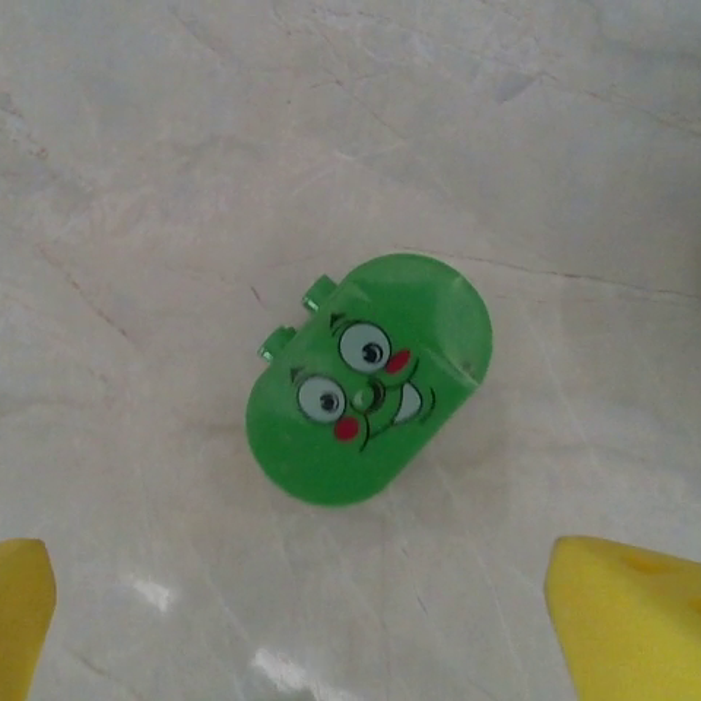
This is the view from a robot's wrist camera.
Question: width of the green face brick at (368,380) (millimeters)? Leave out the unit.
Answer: 38

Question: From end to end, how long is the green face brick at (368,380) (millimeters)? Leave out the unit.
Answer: 63

